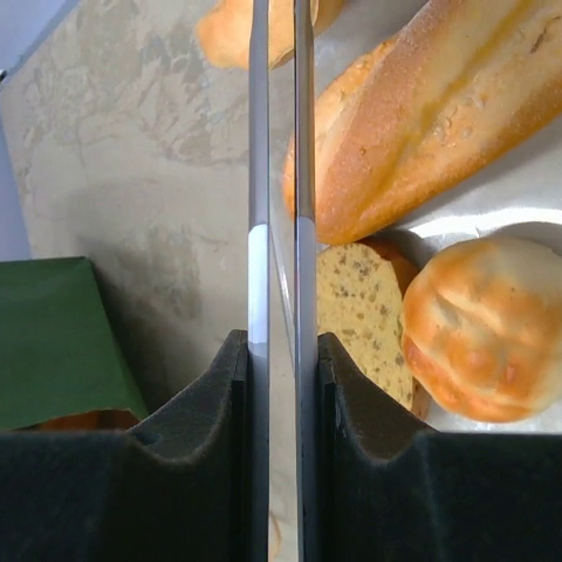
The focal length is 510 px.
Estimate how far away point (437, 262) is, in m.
0.209
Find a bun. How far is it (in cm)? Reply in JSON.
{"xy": [498, 313], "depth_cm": 18.6}
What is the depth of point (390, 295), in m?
0.245
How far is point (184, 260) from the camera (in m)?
0.415
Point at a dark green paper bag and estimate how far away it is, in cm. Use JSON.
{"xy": [35, 371], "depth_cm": 36.2}
